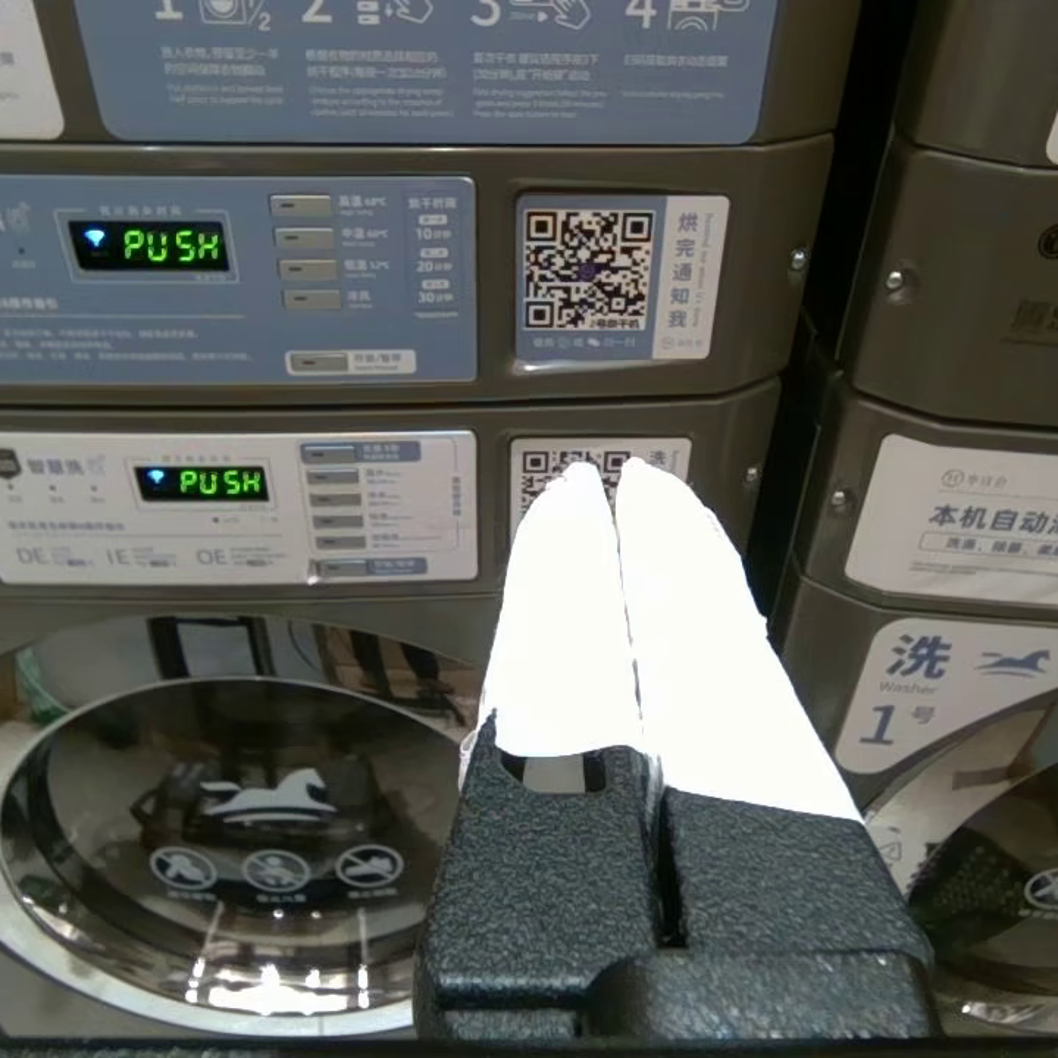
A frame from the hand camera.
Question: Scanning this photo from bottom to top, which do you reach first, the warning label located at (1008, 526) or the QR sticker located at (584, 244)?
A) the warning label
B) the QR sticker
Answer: A)

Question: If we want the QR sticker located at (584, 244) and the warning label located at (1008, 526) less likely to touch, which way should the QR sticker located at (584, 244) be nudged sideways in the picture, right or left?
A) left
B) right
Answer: A)

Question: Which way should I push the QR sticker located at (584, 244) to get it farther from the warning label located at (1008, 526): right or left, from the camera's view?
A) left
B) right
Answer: A)

